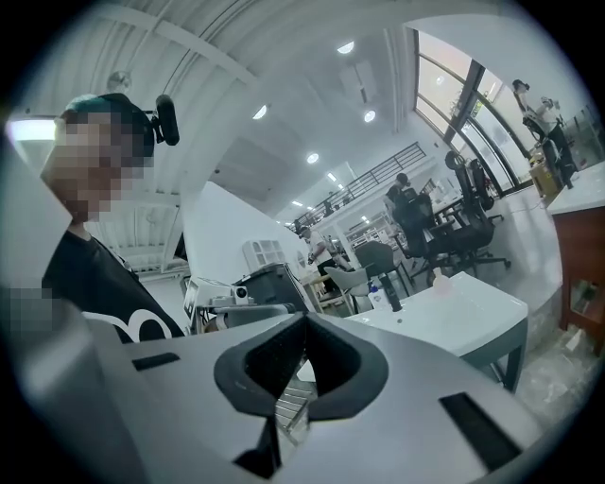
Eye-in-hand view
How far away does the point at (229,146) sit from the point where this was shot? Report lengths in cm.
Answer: Its depth is about 130 cm.
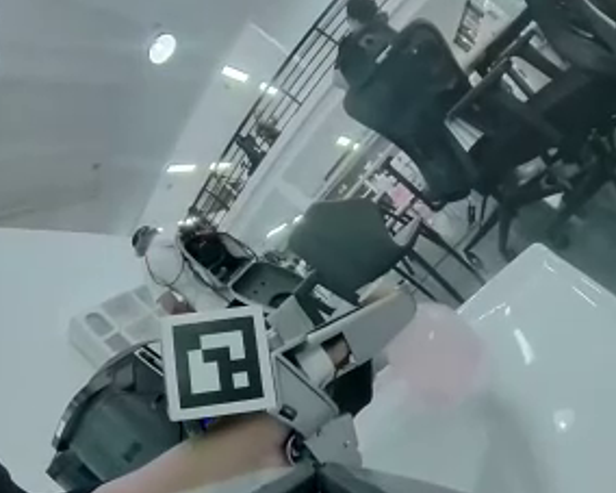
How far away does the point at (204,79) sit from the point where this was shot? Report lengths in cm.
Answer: Its depth is about 621 cm.
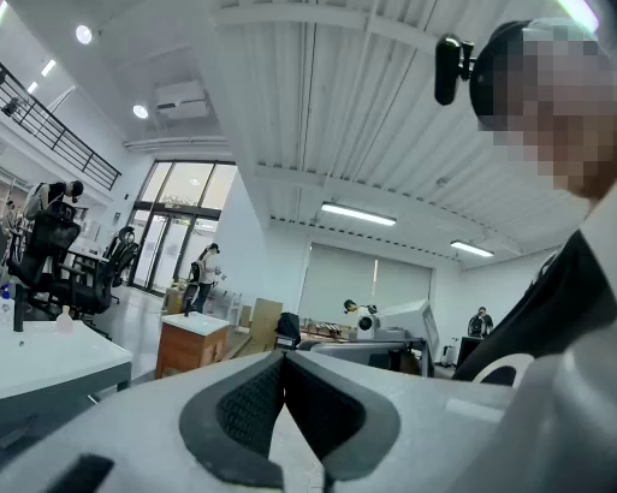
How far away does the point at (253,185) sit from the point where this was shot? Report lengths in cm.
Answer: Its depth is about 271 cm.
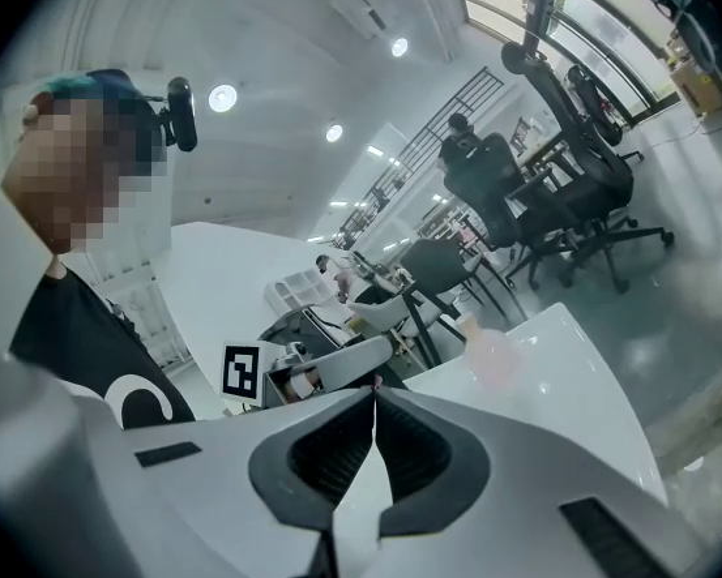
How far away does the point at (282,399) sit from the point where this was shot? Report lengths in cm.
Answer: Its depth is about 16 cm.
